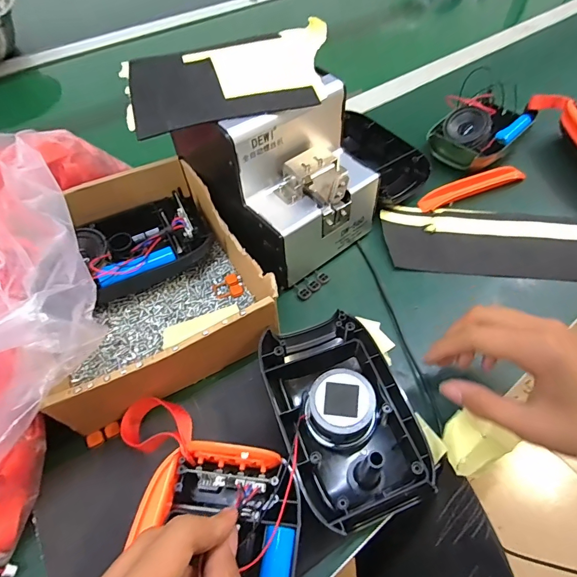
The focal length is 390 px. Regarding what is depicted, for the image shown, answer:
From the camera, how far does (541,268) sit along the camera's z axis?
1.306ft

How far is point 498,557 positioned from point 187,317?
37.2 centimetres

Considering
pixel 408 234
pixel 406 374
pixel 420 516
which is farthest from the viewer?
pixel 408 234

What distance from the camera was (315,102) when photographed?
32.5cm

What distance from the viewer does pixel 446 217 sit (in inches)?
17.52

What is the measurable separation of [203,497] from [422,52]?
1900 millimetres

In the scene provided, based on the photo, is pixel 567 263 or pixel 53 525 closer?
pixel 53 525

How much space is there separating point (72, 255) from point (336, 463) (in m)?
0.24

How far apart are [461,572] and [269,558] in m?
0.23

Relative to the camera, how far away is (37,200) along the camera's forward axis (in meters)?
0.29

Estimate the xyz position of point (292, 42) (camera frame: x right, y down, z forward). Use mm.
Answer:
(6, -239, 386)

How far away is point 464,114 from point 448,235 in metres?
0.17

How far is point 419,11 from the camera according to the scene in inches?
56.89

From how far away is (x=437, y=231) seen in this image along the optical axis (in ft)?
1.43

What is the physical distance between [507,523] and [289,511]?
923 mm

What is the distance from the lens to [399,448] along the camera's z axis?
289mm

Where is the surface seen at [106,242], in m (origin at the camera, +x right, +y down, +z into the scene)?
(-0.167, -0.043, 0.379)

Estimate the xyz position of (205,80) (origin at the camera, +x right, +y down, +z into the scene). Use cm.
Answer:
(-7.0, -18.1, 35.0)

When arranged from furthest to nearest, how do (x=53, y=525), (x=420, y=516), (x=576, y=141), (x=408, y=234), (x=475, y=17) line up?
(x=475, y=17)
(x=576, y=141)
(x=408, y=234)
(x=420, y=516)
(x=53, y=525)

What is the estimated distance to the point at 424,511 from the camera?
368mm

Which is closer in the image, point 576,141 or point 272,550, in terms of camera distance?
point 272,550

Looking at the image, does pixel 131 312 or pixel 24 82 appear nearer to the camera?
pixel 131 312

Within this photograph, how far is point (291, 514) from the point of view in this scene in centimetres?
24.2
